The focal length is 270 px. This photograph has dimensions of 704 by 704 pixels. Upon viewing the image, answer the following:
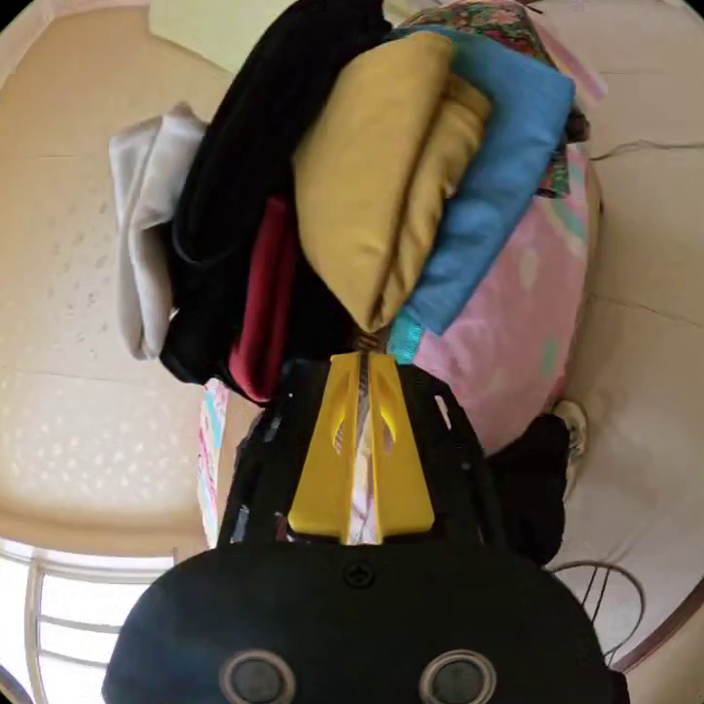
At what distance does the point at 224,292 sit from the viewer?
28.2 cm

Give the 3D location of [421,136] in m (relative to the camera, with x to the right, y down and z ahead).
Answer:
(0.051, -0.162, 0.166)

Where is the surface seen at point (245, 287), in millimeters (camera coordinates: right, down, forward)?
(-122, -74, 298)

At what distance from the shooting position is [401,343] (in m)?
0.290

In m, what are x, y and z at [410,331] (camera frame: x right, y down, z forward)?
(0.061, -0.021, 0.280)

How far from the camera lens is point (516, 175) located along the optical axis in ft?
0.604

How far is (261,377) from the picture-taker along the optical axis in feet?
1.033

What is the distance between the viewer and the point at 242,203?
0.240 metres

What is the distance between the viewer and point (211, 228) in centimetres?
22.9

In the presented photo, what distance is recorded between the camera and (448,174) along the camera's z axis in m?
0.189

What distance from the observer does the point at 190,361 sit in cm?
28.6

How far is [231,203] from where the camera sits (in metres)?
0.231
